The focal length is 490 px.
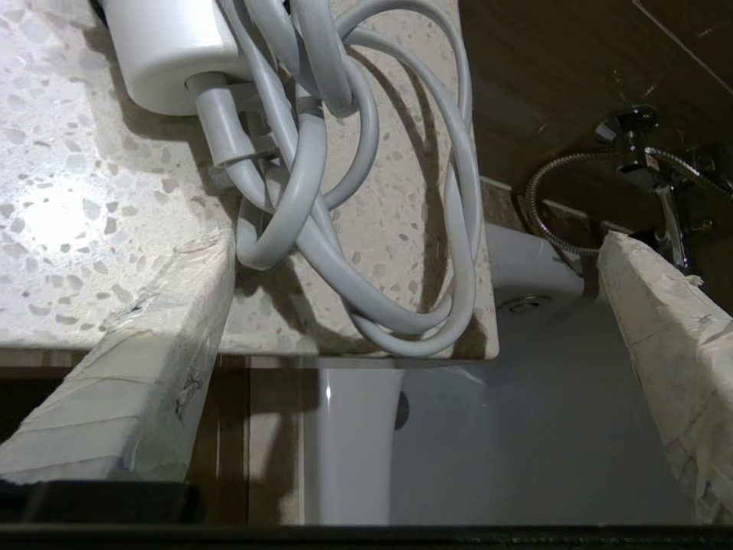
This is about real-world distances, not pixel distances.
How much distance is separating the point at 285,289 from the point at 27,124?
7.0 cm

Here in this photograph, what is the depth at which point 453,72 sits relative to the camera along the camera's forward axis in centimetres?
20.5

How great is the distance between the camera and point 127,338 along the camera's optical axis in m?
0.083

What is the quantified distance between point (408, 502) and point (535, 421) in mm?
271

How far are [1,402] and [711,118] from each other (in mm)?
862

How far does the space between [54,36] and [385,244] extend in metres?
0.103

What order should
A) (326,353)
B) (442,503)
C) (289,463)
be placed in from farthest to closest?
(442,503) → (289,463) → (326,353)

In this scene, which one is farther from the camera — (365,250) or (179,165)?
(365,250)

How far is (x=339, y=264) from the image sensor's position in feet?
0.333

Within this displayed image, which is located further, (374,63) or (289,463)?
(289,463)

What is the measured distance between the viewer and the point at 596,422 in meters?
0.793

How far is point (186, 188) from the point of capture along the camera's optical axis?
128mm

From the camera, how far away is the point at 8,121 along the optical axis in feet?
0.355

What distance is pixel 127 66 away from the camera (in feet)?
0.355

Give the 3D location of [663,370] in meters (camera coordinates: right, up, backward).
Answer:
(0.057, -0.018, -0.091)

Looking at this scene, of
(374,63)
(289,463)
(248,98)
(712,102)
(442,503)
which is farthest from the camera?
(442,503)

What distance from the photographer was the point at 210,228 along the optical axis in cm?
12.9

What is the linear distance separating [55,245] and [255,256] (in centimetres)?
4.4

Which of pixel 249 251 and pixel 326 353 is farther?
pixel 326 353

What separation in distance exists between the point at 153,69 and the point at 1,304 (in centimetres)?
5.7

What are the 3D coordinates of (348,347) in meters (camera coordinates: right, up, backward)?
(-0.005, -0.021, -0.147)

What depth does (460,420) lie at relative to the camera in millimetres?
912

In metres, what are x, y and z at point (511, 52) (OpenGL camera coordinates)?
(0.126, 0.192, -0.420)
